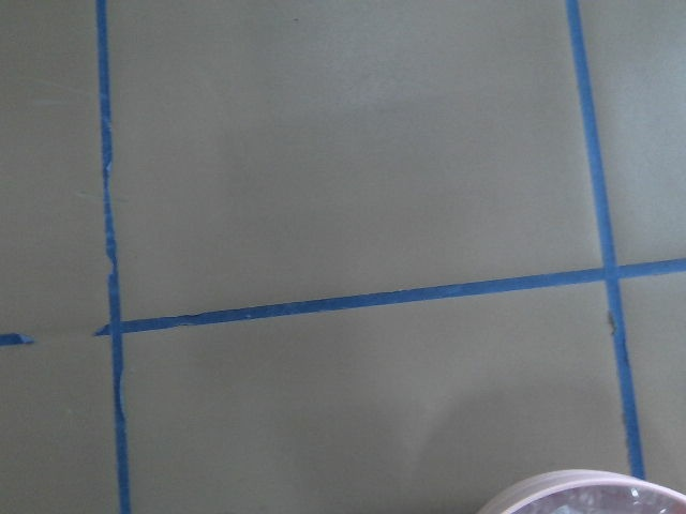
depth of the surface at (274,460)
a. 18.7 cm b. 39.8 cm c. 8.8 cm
b
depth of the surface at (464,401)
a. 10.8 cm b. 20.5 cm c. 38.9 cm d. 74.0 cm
c
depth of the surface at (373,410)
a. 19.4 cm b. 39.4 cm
b
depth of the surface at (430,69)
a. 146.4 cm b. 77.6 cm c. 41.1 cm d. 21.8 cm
c
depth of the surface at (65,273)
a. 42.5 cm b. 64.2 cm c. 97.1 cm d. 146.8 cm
a
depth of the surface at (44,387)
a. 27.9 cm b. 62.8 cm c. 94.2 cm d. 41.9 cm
d
